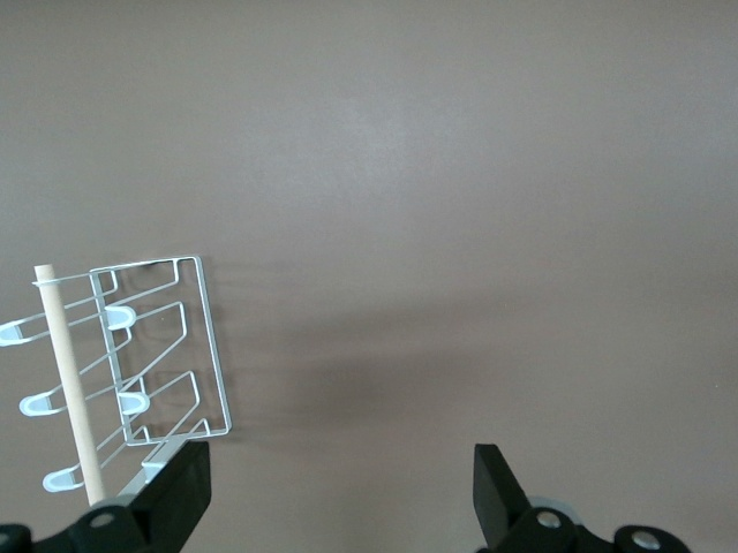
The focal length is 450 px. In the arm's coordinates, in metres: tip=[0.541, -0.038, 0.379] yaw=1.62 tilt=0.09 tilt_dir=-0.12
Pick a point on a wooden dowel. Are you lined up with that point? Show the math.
Wooden dowel: at (44, 271)
Going straight down, the gripper lands at: (368, 279)
Gap right in the picture ≈ -0.265 m
Gap up in the picture ≈ 0.041 m
Picture right, in the arm's axes = (cos(yaw), sin(yaw)) = (cos(1.62), sin(1.62)) = (-0.049, 0.999)
Picture up, in the arm's axes = (-sin(yaw), cos(yaw)) = (-0.999, -0.049)
Move = gap right × picture right + gap up × picture up = -0.265 × (-0.049, 0.999) + 0.041 × (-0.999, -0.049) = (-0.028, -0.267) m
New position = tip + move = (0.541, -0.038) + (-0.028, -0.267) = (0.513, -0.305) m
Distance to move = √((-0.028)² + (-0.267)²) = 0.268 m
Lined up (within 0.02 m)? 0.268 ≥ 0.02, so no
